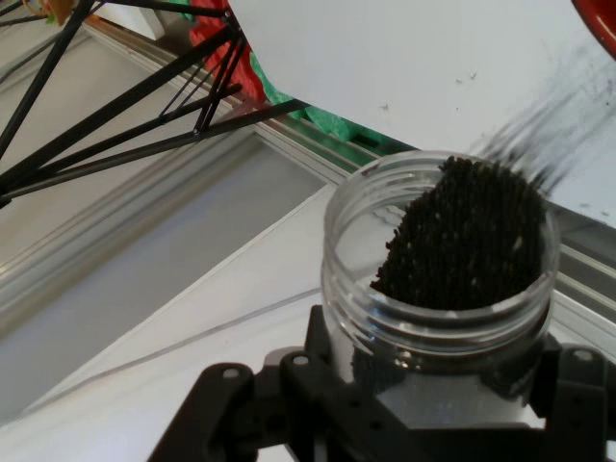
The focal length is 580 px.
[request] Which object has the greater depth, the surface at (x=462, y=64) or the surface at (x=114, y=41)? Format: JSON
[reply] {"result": "surface at (x=114, y=41)"}
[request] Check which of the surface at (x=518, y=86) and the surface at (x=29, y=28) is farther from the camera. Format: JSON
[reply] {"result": "surface at (x=29, y=28)"}
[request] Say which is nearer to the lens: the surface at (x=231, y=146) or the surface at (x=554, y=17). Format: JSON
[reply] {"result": "surface at (x=554, y=17)"}
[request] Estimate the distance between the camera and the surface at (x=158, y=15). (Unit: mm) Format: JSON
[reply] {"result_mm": 1246}
